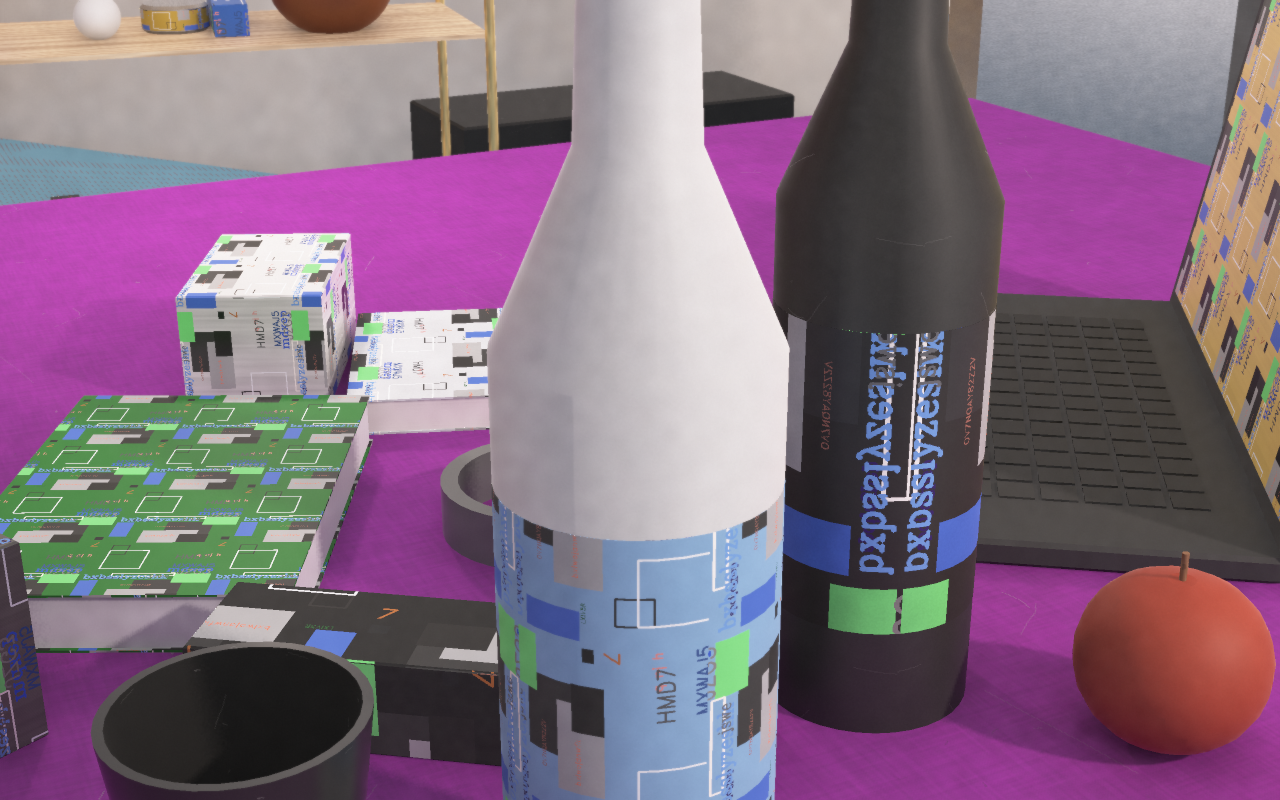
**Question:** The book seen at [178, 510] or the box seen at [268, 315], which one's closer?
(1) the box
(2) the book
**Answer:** 2

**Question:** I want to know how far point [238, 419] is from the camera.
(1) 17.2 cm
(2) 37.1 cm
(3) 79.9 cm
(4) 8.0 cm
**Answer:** 3

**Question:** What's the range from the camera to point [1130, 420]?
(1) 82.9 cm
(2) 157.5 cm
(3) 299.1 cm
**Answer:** 1

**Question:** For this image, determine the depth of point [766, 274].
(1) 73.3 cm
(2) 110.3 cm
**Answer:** 2

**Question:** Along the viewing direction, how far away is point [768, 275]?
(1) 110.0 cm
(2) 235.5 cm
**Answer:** 1

